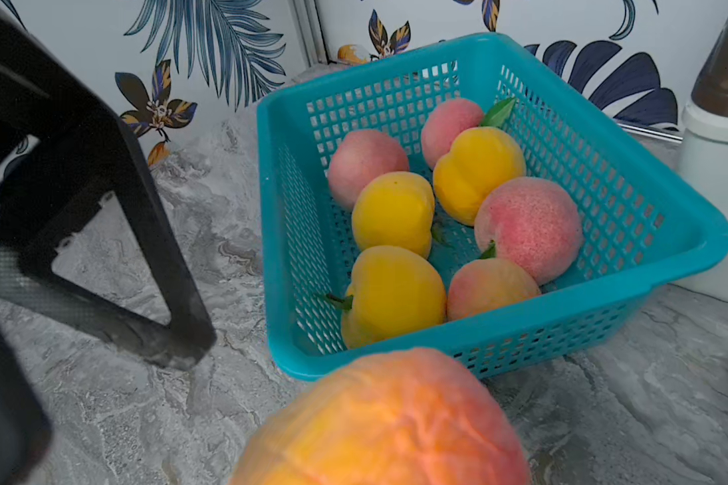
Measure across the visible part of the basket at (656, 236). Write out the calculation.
Actual size ≈ 26.1 cm
Edges: (264, 264), (654, 158)
Apparent size = √((654 − 264)² + (264 − 158)²) = 404 px
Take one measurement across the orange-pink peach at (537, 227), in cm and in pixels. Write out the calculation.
Actual size ≈ 7.8 cm
Edges: (486, 197), (578, 252)
Apparent size = √((578 − 486)² + (252 − 197)²) = 107 px
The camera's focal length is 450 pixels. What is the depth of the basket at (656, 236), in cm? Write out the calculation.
Depth = focal length × actual size / apparent size = 450 × 26.1 / 404 = 29.1 cm
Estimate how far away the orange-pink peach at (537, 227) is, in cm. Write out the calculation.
Depth = focal length × actual size / apparent size = 450 × 7.8 / 107 = 32.8 cm
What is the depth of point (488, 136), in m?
0.380
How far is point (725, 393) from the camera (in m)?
0.291
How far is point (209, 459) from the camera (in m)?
0.329
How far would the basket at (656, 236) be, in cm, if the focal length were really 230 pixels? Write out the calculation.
Depth = focal length × actual size / apparent size = 230 × 26.1 / 404 = 14.9 cm
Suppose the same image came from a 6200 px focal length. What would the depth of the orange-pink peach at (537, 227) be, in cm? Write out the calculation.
Depth = focal length × actual size / apparent size = 6200 × 7.8 / 107 = 452.0 cm
